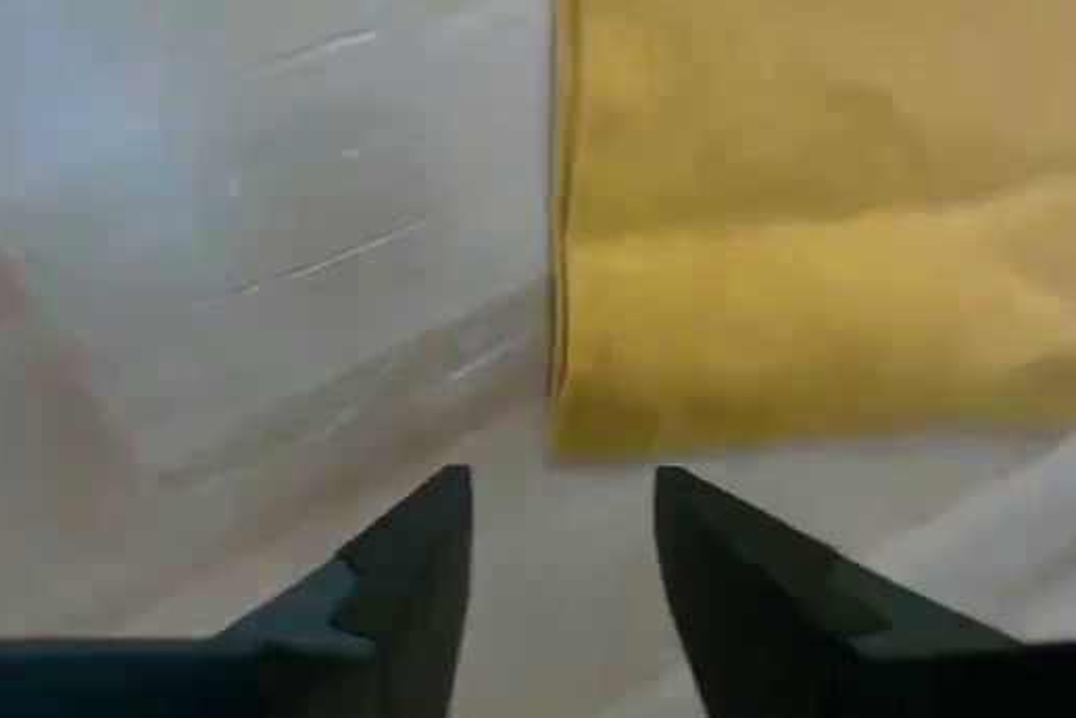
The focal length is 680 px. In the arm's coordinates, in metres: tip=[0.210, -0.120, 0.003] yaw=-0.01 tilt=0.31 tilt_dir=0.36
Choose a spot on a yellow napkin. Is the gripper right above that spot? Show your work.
Yellow napkin: at (860, 172)
Going straight down, the gripper lands at: (519, 454)
Gap right in the image ~ 0.069 m
Gap up in the image ~ 0.053 m
Image right, in the arm's axes = (cos(yaw), sin(yaw)) = (cos(-0.01), sin(-0.01)) = (1.000, -0.010)
Image up, in the arm's axes = (-sin(yaw), cos(yaw)) = (0.010, 1.000)
Move = gap right * image right + gap up * image up = 0.069 * (1.000, -0.010) + 0.053 * (0.010, 1.000) = (0.070, 0.052) m
New position = tip + move = (0.210, -0.120) + (0.070, 0.052) = (0.280, -0.068) m
Distance to move = sqrt(0.070**2 + 0.052**2) = 0.087 m
Lined up (within 0.02 m)? 0.087 >= 0.02, so no
